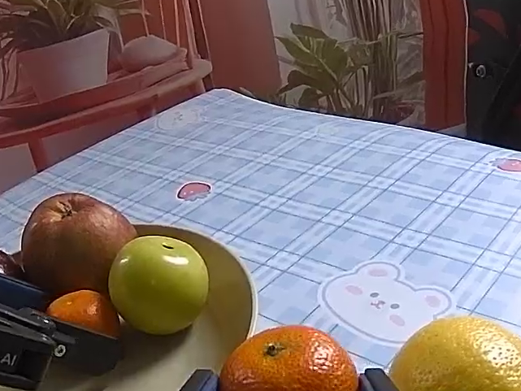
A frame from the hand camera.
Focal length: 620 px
The width across the green apple seen at x=159, y=274 works out to 45 mm.
